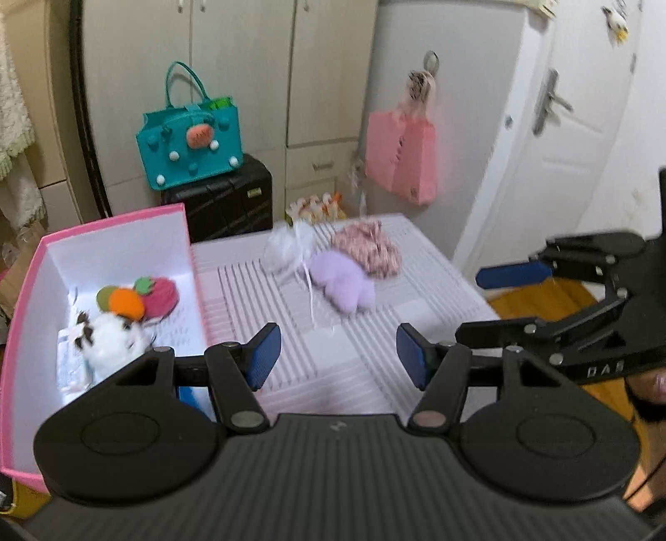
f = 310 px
estimated 3D distance, point (520, 463) to the purple plush toy seen at (343, 283) = 33.9 cm
the striped bench seen at (366, 357) z-depth = 33.2 cm
point (237, 43) camera range = 78.5 cm
the purple plush toy seen at (343, 283) distance to camera = 37.8 cm
depth to point (361, 238) = 41.8 cm
est. distance the striped bench seen at (366, 357) to point (573, 237) = 24.4 cm
3D dist point (270, 127) to point (90, 211) = 82.0 cm
